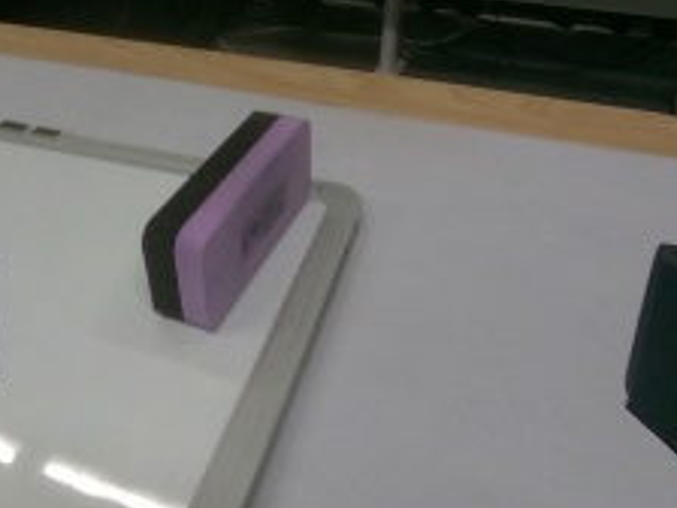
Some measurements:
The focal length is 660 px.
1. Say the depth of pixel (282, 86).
0.503 m
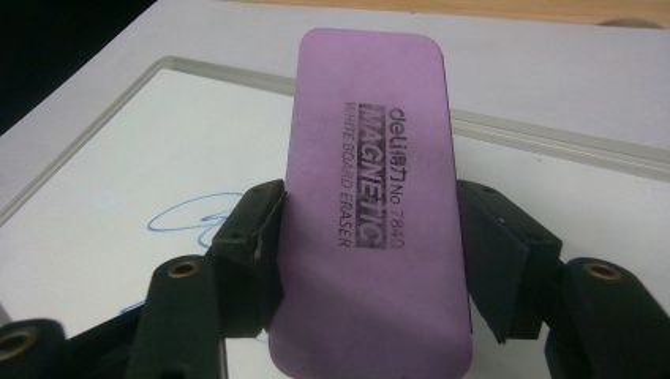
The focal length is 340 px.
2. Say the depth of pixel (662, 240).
0.142 m
